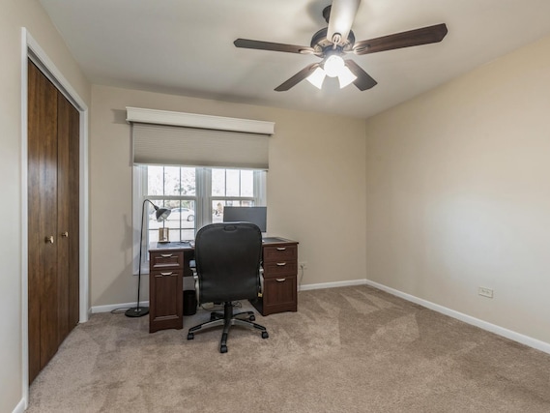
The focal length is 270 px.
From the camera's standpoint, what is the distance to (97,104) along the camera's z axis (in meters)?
3.00

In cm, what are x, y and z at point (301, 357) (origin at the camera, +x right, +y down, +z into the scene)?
(20, 120, 217)

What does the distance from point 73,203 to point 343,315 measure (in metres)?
3.00

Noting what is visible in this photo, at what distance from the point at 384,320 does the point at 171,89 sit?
139 inches

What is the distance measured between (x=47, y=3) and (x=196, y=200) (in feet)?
7.24

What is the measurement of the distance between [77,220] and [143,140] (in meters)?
1.11

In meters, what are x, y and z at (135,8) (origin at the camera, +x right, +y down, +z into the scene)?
(-0.99, -1.41, 1.89)

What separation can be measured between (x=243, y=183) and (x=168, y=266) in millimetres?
1574

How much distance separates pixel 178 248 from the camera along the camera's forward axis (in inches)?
105

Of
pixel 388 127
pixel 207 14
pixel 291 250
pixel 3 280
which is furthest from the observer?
pixel 388 127

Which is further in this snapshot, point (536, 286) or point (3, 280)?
point (536, 286)

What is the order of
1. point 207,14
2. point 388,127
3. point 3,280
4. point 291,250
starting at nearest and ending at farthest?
point 3,280, point 207,14, point 291,250, point 388,127

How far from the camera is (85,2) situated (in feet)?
5.99

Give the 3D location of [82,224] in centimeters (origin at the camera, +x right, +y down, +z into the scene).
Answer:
(-199, 19, 272)

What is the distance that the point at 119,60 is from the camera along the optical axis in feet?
8.32

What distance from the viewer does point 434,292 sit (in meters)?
3.26

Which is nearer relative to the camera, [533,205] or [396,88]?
[533,205]

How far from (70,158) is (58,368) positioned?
174 centimetres

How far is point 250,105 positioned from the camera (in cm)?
368

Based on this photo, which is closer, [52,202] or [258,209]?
[52,202]

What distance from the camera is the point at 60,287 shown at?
2222 millimetres

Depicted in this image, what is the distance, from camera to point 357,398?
1.72 m

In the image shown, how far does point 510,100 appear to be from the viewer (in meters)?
2.58
